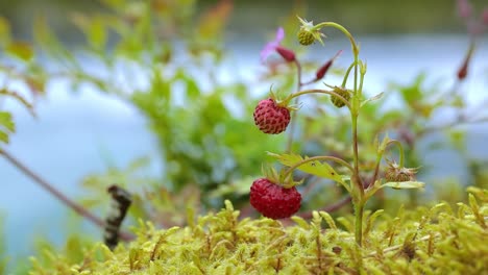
Question: How far does the camera sit from the green leaf at x=310, y=167 (centimeters)? Digits only.
Answer: 24.1

Question: How far does the camera sit from the spot at x=288, y=236 (centimeters)? Digits only.
Answer: 25.5

Question: How far does the camera sit from the strawberry stem at x=318, y=92 (centimeters)? Digits only.
Answer: 23.0

Question: How far does the camera sit from the red strawberry at x=274, y=199 (centimeters)? Digits only.
Answer: 24.4

